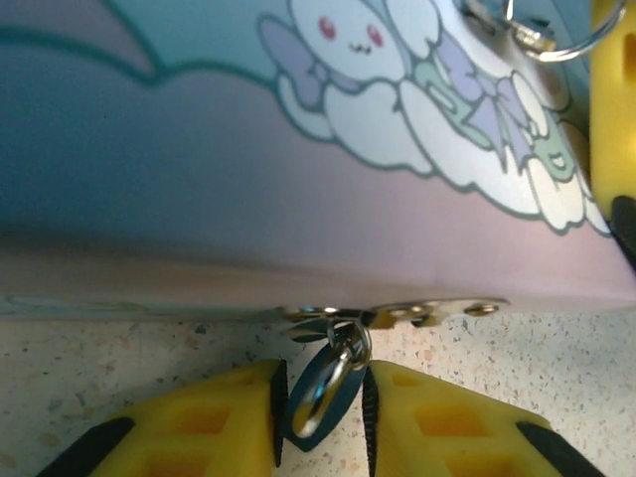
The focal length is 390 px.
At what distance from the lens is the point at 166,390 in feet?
0.28

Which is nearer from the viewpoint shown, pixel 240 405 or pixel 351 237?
pixel 351 237

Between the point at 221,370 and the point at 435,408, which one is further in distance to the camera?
the point at 221,370

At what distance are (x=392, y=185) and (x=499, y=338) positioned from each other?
15.7cm

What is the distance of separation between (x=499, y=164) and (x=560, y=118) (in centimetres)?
2.5

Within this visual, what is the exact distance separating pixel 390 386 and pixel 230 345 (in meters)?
0.04

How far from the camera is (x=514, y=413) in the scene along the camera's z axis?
6.5 centimetres

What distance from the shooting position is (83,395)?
7.7cm

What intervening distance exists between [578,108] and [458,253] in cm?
4.9

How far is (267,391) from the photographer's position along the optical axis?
75 millimetres

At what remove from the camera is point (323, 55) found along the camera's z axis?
1.52 inches

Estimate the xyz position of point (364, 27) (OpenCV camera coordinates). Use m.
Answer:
(0.005, -0.023, 0.042)

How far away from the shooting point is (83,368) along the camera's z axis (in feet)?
0.26

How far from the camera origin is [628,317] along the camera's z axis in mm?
267

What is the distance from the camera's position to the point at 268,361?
8.7cm

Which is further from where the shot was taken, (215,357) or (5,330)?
(215,357)

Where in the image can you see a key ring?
[343,358]

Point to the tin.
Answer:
(199, 179)

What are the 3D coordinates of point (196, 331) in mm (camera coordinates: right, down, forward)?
(-30, 23, 94)
